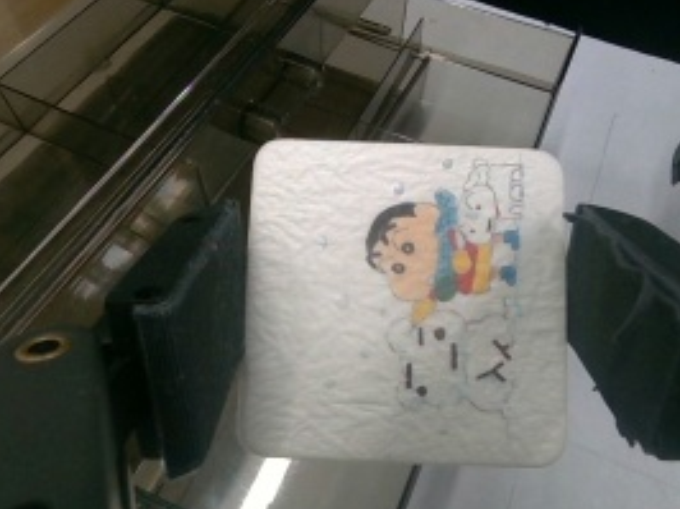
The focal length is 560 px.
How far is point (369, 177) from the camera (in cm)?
9.6
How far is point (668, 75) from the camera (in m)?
0.32
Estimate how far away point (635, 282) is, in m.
0.08
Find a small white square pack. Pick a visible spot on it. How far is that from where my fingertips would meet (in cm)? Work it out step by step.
Where the fingertips would meet: pixel (392, 272), depth ≈ 10.8 cm
Small white square pack: pixel (407, 354), depth ≈ 9.2 cm
Ahead = object depth - fingertip depth = 9.2 - 10.8 = -1.6 cm
Right of the fingertips ≈ 0.2 cm
Down from the fingertips ≈ 1.4 cm
Straight-line distance = sqrt(ahead^2 + right^2 + down^2) = sqrt((-1.6)^2 + 0.2^2 + 1.4^2) = 2.1 cm
